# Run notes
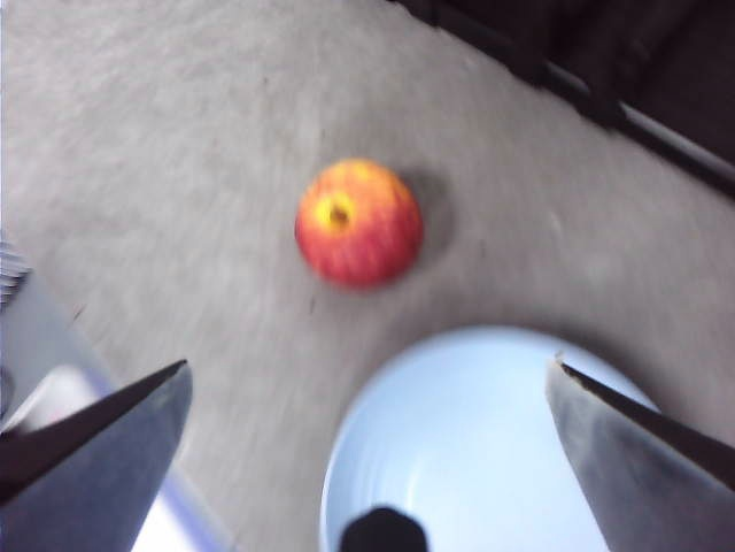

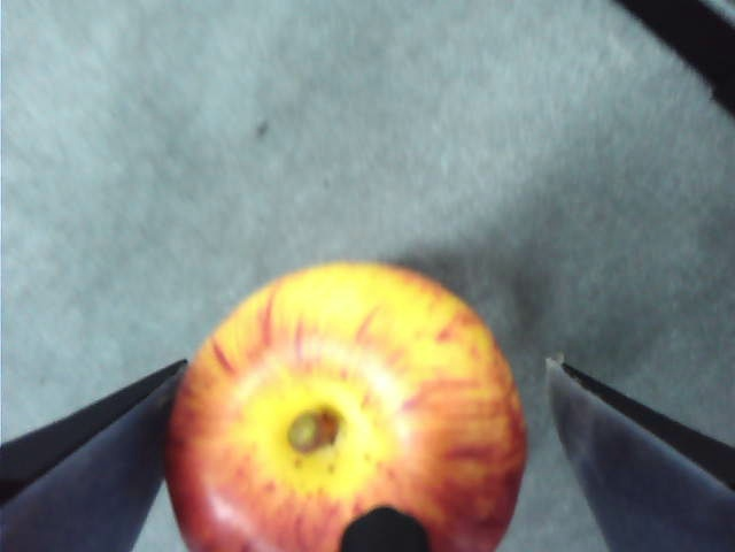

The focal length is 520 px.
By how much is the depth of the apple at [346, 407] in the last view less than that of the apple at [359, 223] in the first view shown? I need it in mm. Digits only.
196
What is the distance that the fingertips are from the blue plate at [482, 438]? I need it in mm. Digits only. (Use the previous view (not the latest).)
195
